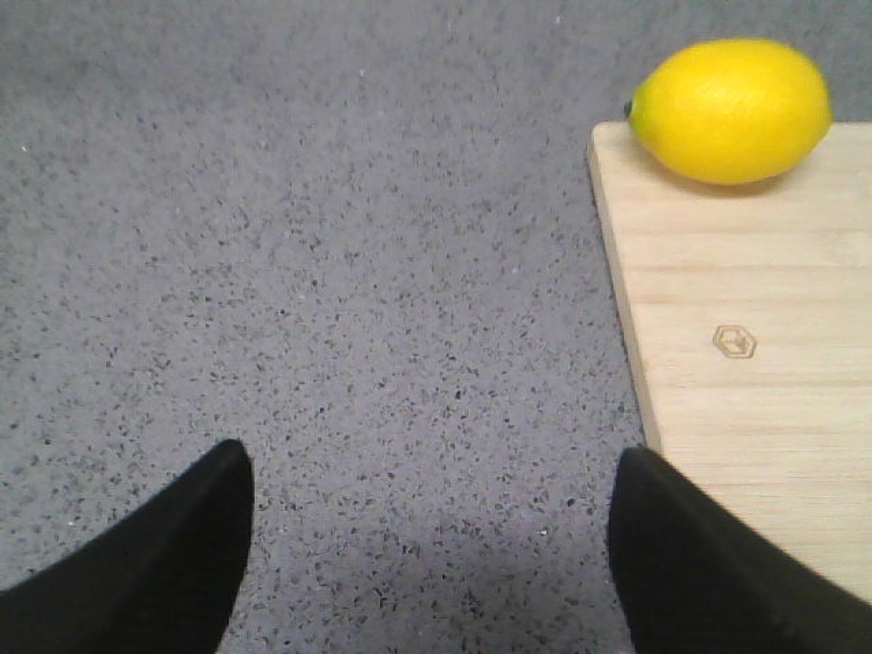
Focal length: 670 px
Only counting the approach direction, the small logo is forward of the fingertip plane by 6 in.
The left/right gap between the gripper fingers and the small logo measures 5 in to the right.
